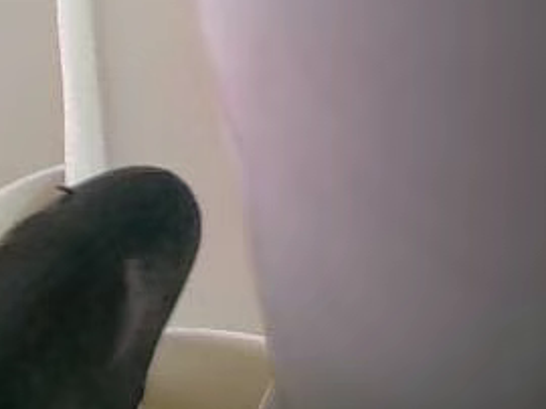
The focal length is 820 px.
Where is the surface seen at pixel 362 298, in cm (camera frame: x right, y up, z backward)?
(0.7, -0.7, -6.0)

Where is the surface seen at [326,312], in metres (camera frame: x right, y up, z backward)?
(0.004, -0.008, -0.065)

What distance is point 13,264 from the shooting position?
0.244 feet

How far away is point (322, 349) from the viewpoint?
0.221ft

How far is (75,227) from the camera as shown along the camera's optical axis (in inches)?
3.13

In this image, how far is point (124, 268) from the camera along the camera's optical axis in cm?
8.0

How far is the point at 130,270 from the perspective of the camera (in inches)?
3.16

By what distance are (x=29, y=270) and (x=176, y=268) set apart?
19mm

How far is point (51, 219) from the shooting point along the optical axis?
0.268 ft

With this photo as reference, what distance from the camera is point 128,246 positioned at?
0.081 m

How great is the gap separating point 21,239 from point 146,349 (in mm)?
15

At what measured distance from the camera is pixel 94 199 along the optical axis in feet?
0.277

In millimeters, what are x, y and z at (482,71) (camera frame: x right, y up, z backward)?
(12, 8, -46)

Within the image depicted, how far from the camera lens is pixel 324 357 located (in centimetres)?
6.8
